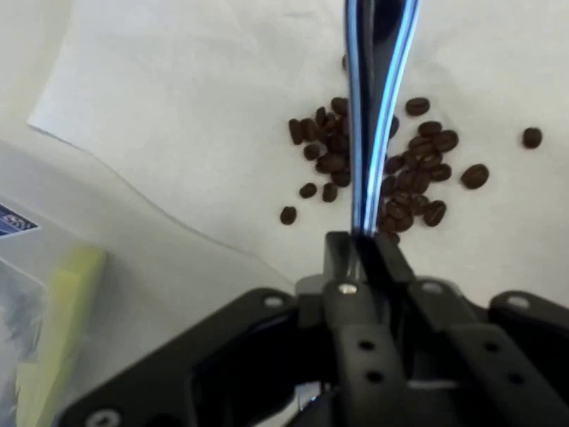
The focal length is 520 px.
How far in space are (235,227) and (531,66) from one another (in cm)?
15.2

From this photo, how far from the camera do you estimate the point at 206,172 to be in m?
0.262

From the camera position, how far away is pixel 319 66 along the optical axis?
23.5 centimetres

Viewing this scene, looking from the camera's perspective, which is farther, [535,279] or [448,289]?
[535,279]

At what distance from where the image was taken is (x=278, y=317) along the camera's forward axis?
114 mm

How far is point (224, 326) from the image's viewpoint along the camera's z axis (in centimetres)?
11.0

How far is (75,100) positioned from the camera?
0.271m

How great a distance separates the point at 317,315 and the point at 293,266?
140 mm

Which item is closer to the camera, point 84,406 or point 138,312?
point 84,406

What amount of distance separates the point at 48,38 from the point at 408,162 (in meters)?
0.193

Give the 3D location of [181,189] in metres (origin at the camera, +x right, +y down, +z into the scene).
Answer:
(-0.054, -0.012, 0.268)

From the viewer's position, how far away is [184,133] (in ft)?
0.852

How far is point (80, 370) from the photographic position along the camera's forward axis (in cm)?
31.7

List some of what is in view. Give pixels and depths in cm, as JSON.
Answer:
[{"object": "napkin", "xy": [202, 86], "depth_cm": 25.1}, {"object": "silver spoon", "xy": [371, 101], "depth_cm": 15.0}]

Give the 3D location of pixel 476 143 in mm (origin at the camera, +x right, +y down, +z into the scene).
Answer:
(83, -30, 228)

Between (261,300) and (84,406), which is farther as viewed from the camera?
(261,300)

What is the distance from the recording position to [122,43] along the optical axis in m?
0.256

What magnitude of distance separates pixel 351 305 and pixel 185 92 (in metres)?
0.169
